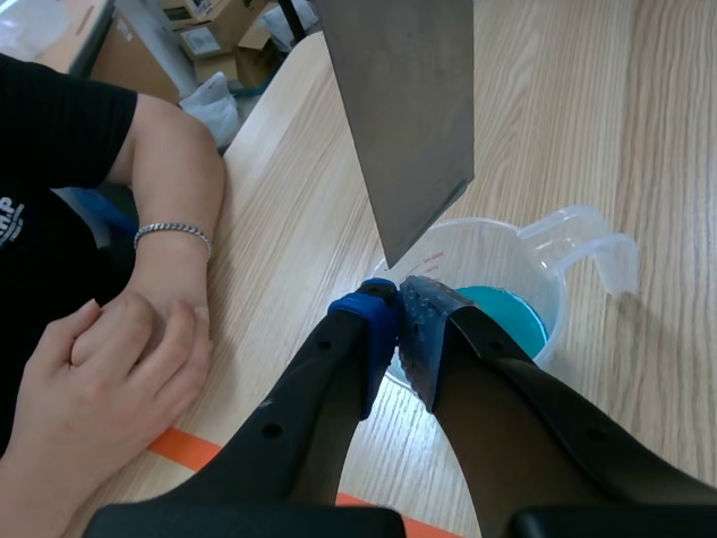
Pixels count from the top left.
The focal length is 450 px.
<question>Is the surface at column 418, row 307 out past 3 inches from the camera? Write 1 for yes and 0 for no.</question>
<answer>1</answer>
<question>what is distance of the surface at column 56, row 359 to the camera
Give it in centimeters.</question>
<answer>roughly 29.2 centimeters</answer>
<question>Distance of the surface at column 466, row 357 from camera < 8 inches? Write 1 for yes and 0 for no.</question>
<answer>1</answer>
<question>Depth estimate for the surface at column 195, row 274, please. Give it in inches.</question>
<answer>roughly 14.1 inches</answer>
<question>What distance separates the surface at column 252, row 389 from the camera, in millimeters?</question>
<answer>roughly 318 millimeters</answer>
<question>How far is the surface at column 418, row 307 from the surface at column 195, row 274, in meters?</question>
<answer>roughly 0.290 meters</answer>
